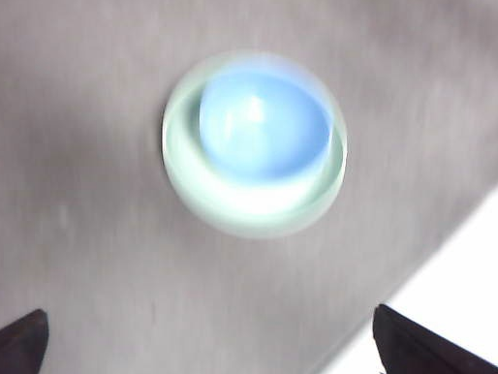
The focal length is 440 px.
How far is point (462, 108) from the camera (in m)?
0.54
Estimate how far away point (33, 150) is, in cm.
45.9
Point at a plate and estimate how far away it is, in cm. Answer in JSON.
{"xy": [215, 188], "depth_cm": 46.5}
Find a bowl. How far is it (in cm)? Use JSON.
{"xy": [264, 121], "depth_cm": 49.0}
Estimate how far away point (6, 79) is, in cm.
47.6
